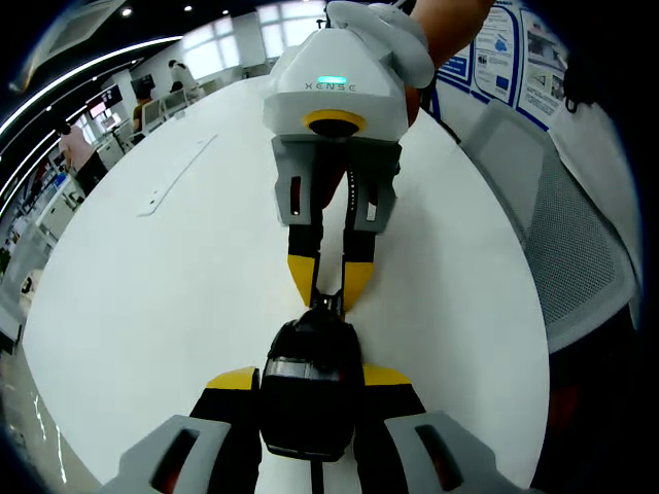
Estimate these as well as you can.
point-to-point distance the black tape measure at 309,396–point 228,211: 26 cm
which farther point 460,231 vs the black tape measure at 309,396: point 460,231
point 383,149 distance from point 432,346: 16 cm
farthest of point 270,288 and point 220,212: point 220,212
